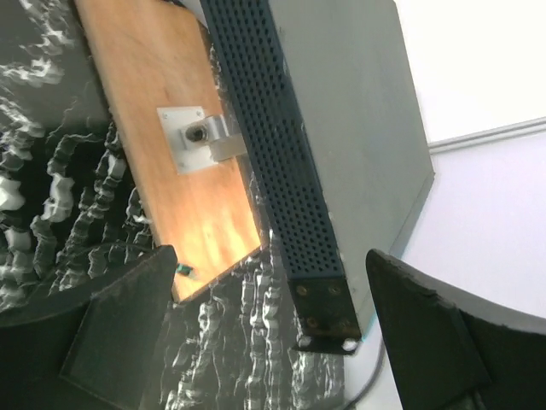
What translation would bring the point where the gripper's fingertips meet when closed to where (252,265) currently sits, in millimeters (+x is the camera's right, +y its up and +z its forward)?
(-39, -90, 490)

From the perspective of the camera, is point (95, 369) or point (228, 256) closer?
point (95, 369)

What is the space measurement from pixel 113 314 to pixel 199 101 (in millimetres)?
518

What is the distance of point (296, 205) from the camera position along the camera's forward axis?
0.200 metres

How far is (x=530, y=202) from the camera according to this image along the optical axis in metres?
0.855

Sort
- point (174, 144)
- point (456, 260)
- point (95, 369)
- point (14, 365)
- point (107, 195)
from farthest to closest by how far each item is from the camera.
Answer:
point (456, 260), point (174, 144), point (107, 195), point (95, 369), point (14, 365)

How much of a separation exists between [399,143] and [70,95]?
1.274 ft

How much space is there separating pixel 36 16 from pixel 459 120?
0.999m

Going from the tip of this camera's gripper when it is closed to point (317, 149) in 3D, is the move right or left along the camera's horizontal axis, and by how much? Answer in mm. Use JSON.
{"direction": "right", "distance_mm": 27}

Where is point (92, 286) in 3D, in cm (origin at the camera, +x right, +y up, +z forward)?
(-5.0, -2.2, 9.1)

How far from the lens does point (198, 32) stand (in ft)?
1.903

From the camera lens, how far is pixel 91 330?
0.079 m

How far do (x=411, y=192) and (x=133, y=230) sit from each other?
35.2 centimetres

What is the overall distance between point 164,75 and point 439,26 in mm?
799

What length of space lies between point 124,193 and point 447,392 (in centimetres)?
42.6

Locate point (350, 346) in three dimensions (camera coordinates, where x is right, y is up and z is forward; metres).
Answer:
(0.047, -0.085, 0.203)

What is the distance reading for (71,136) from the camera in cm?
38.1

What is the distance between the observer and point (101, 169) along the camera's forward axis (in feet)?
1.334

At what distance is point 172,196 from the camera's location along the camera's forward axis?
1.576 feet

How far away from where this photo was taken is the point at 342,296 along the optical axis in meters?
0.204

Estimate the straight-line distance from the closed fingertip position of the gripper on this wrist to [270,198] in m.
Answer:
0.065

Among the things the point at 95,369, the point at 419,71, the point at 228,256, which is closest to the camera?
the point at 95,369

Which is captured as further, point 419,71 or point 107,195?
point 419,71

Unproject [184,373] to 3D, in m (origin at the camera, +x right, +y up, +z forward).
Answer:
(-0.127, -0.234, 0.466)

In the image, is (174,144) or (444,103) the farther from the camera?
(444,103)

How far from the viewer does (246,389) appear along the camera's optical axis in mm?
573

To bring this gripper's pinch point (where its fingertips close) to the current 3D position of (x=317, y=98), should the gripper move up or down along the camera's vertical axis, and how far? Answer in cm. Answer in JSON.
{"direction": "up", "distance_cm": 8.6}
